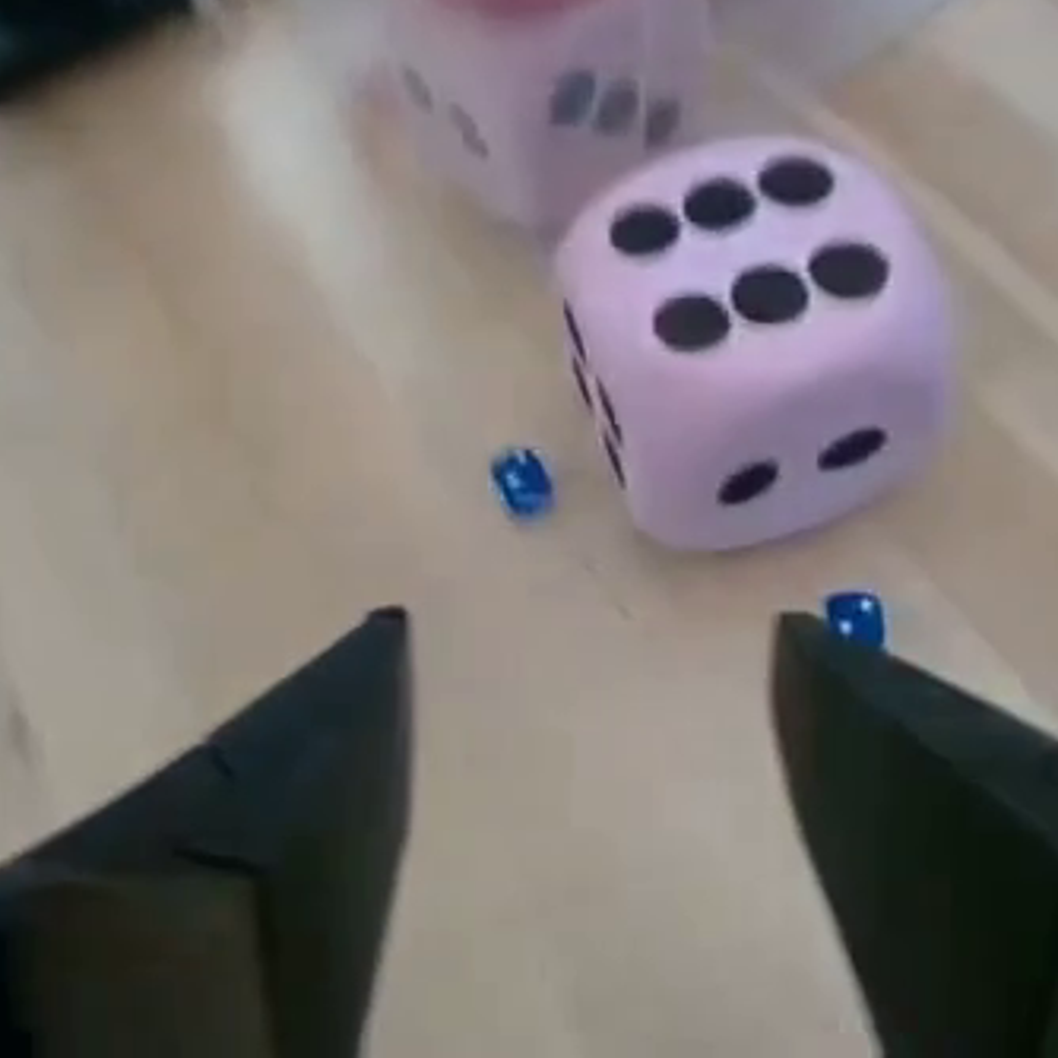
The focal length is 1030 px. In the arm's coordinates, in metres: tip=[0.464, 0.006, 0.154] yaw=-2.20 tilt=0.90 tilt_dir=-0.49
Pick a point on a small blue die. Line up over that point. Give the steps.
Small blue die: at (524, 483)
Where the gripper would land: (671, 893)
Offset right in the picture ≈ -0.033 m
Offset up in the picture ≈ 0.112 m
Picture right, in the arm's axes = (cos(yaw), sin(yaw)) = (cos(-2.20), sin(-2.20)) = (-0.589, -0.808)
Picture up, in the arm's axes = (-sin(yaw), cos(yaw)) = (0.808, -0.589)
Move = offset right × picture right + offset up × picture up = -0.033 × (-0.589, -0.808) + 0.112 × (0.808, -0.589) = (0.110, -0.039) m
Target = tip + move = (0.464, 0.006) + (0.110, -0.039) = (0.574, -0.033) m
Distance to move = √(0.110² + (-0.039)²) = 0.117 m
Lined up to begin with (within 0.02 m)? 0.117 ≥ 0.02, so no
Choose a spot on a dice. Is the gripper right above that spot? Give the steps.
Dice: at (546, 11)
Where the gripper would land: (671, 893)
Offset right in the picture ≈ -0.012 m
Offset up in the picture ≈ 0.207 m
Picture right, in the arm's axes = (cos(yaw), sin(yaw)) = (cos(-2.20), sin(-2.20)) = (-0.589, -0.808)
Picture up, in the arm's axes = (-sin(yaw), cos(yaw)) = (0.808, -0.589)
Move = offset right × picture right + offset up × picture up = -0.012 × (-0.589, -0.808) + 0.207 × (0.808, -0.589) = (0.174, -0.112) m
Target = tip + move = (0.464, 0.006) + (0.174, -0.112) = (0.638, -0.106) m
Distance to move = √(0.174² + (-0.112)²) = 0.207 m
Lined up (within 0.02 m)? 0.207 ≥ 0.02, so no
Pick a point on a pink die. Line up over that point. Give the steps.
Pink die: at (749, 277)
Where the gripper would land: (671, 893)
Offset right in the picture ≈ 0.031 m
Offset up in the picture ≈ 0.121 m
Picture right, in the arm's axes = (cos(yaw), sin(yaw)) = (cos(-2.20), sin(-2.20)) = (-0.589, -0.808)
Picture up, in the arm's axes = (-sin(yaw), cos(yaw)) = (0.808, -0.589)
Move = offset right × picture right + offset up × picture up = 0.031 × (-0.589, -0.808) + 0.121 × (0.808, -0.589) = (0.080, -0.096) m
Target = tip + move = (0.464, 0.006) + (0.080, -0.096) = (0.544, -0.090) m
Distance to move = √(0.080² + (-0.096)²) = 0.125 m
Lined up to begin with (within 0.02 m)? 0.125 ≥ 0.02, so no
